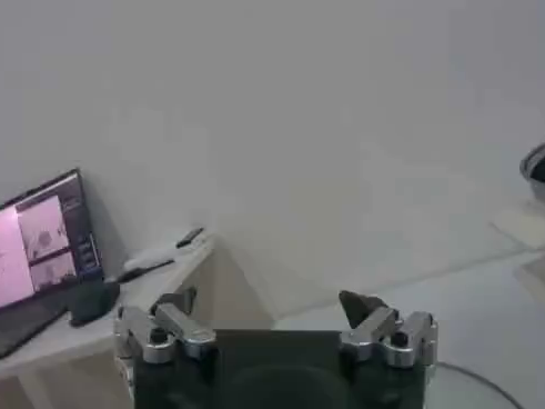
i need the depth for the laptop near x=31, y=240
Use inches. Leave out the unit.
31.4
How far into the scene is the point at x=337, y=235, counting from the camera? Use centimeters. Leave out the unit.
67.9
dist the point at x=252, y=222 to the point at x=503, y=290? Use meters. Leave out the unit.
0.419
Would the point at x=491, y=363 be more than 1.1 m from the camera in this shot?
no
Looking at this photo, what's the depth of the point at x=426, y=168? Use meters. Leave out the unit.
0.620
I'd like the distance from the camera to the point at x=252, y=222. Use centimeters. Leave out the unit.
70.9
